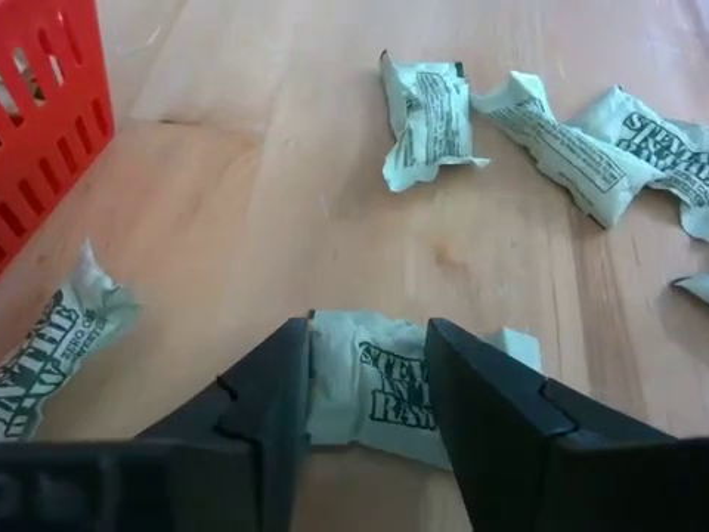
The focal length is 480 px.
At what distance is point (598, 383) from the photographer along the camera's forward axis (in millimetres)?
112

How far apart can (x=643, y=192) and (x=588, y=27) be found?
0.075m

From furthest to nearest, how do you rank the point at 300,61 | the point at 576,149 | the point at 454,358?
the point at 300,61, the point at 576,149, the point at 454,358

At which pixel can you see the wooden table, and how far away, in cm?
(245, 163), 13.5 cm

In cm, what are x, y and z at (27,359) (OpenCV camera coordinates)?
(-6.6, 1.9, 9.3)

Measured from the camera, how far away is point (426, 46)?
16.5cm

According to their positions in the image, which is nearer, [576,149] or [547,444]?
[547,444]

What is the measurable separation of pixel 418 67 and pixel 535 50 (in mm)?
45

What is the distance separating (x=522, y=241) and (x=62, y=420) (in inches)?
4.59

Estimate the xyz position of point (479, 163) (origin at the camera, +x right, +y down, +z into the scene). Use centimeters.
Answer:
(3.4, -2.8, 13.2)

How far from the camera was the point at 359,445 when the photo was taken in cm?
10.1

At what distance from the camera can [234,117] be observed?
0.470 ft

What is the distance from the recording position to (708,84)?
164 millimetres

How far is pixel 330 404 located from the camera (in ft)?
0.333

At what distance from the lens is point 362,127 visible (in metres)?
0.145

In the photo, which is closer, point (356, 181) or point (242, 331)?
point (242, 331)

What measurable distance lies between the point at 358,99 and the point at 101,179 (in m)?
0.079

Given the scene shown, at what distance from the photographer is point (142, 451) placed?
3.4 centimetres
